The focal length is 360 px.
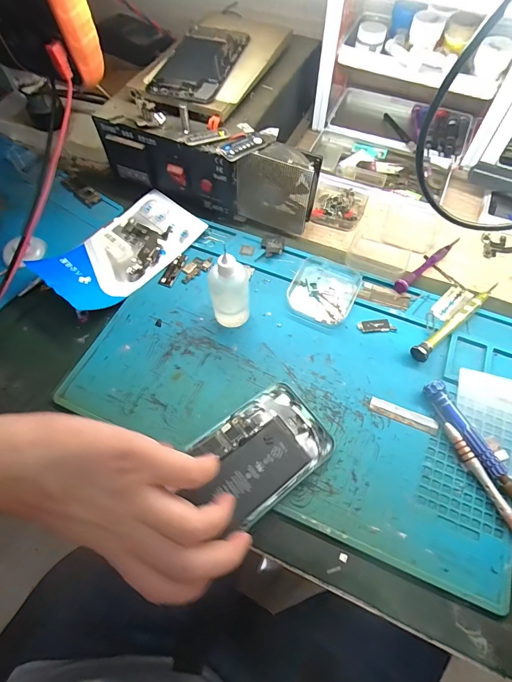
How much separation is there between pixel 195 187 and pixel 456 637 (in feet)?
1.43

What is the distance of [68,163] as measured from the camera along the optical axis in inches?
17.35

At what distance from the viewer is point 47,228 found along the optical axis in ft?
1.28

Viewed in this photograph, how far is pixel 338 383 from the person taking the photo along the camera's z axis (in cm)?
32.1

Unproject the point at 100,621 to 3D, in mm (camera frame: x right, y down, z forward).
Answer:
(-179, 324, 414)

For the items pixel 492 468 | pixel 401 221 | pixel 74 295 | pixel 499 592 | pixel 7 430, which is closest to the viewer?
pixel 7 430

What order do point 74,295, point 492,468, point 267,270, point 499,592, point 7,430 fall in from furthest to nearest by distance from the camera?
point 267,270, point 74,295, point 492,468, point 499,592, point 7,430

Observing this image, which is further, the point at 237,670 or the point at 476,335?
the point at 237,670

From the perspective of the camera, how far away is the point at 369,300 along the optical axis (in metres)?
0.36

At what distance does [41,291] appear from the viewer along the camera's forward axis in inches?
14.51

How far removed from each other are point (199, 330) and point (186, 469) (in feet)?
0.52

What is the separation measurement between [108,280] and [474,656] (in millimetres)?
414

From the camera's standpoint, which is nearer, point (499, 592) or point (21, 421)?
point (21, 421)

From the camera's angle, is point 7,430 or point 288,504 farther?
point 288,504

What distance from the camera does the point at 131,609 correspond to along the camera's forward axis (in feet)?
1.37

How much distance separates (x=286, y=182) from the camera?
35.1cm

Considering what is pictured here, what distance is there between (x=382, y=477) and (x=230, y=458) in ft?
0.39

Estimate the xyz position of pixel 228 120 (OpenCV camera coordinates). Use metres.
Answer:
(-0.027, -0.221, 0.361)

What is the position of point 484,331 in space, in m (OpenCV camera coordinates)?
(0.218, -0.009, 0.342)

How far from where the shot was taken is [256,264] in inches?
14.95

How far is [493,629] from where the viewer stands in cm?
23.3

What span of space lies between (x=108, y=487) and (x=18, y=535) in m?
1.09

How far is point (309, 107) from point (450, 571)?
0.54m
